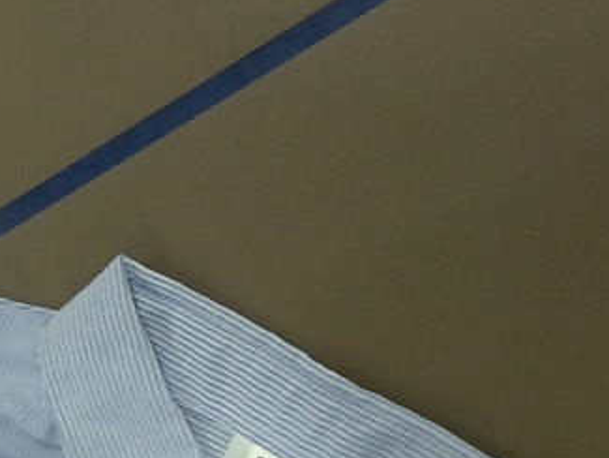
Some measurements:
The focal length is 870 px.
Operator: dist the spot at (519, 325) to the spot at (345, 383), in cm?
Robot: 6.0 cm
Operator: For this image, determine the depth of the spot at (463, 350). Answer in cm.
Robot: 29.2 cm
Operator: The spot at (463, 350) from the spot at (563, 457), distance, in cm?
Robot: 4.4 cm
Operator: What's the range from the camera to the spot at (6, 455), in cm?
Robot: 31.7 cm
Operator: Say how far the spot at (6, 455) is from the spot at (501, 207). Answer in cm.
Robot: 20.0 cm
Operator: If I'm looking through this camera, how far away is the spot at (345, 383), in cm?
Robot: 29.8 cm
